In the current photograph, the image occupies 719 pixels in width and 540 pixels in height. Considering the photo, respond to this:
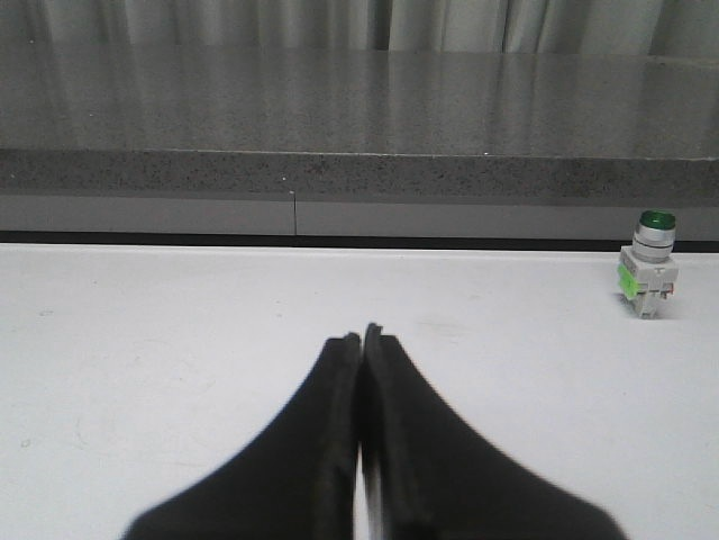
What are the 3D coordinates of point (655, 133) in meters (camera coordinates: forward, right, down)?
(0.556, 0.295, -0.112)

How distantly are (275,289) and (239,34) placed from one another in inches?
29.74

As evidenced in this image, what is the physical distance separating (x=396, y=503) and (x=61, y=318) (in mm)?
434

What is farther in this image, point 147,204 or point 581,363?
point 147,204

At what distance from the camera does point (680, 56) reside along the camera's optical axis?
1.08m

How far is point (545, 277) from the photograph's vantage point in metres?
0.50

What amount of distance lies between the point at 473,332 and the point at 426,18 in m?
0.79

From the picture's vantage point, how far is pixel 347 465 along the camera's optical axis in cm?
8.2

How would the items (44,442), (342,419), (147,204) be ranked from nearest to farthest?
1. (342,419)
2. (44,442)
3. (147,204)

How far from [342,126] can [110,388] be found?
1.091 feet

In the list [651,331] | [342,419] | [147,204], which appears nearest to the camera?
[342,419]

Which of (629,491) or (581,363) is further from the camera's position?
(581,363)

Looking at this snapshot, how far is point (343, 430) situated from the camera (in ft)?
0.27

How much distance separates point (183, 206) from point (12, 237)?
173 millimetres

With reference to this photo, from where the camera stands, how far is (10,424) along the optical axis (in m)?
0.33

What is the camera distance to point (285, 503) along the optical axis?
0.06m

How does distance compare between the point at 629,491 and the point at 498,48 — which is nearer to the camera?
the point at 629,491

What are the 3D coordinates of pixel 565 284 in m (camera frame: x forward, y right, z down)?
(0.486, 0.180, 0.034)

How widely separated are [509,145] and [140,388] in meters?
0.37

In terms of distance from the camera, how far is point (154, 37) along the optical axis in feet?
3.51

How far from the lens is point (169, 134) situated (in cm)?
53.5

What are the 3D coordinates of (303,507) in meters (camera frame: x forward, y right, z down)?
(0.061, -0.006, 0.029)

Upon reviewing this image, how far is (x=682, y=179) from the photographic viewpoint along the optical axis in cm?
49.7
